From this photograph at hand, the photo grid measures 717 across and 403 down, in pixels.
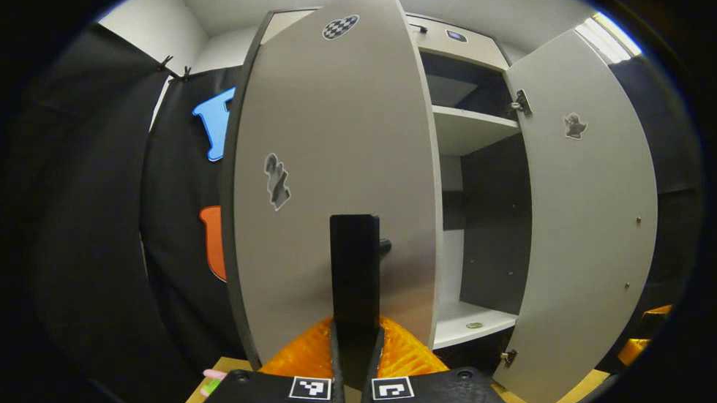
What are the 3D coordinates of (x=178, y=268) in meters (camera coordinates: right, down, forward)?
(-0.615, 0.248, 0.590)

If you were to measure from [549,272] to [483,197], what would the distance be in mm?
259

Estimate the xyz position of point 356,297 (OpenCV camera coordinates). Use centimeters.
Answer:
(-0.1, 6.0, 12.0)

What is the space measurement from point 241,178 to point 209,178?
53.6 centimetres

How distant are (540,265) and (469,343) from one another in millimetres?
331

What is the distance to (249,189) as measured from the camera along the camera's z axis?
24.9 cm

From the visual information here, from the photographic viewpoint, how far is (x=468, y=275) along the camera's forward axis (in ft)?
1.830

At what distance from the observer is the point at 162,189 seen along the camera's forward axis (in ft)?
1.954

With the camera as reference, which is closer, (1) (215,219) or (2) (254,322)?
(2) (254,322)

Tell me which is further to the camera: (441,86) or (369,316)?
(441,86)

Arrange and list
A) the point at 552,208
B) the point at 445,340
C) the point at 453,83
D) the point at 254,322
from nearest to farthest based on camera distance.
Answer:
the point at 254,322 < the point at 552,208 < the point at 445,340 < the point at 453,83

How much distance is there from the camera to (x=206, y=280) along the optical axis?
0.614 metres

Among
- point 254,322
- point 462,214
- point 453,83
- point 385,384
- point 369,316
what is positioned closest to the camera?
point 385,384

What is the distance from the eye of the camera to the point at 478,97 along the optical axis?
1.449 feet

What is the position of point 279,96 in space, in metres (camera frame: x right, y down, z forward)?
(-0.093, -0.142, 0.242)

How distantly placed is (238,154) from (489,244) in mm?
535

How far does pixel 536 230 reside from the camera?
1.087 ft

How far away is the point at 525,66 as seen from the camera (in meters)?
0.274

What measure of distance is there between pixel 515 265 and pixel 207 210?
2.804 ft

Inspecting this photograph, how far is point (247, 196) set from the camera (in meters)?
0.250

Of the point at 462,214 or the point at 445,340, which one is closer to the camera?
the point at 445,340

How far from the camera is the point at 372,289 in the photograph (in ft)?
0.389

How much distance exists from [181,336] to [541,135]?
1.246m
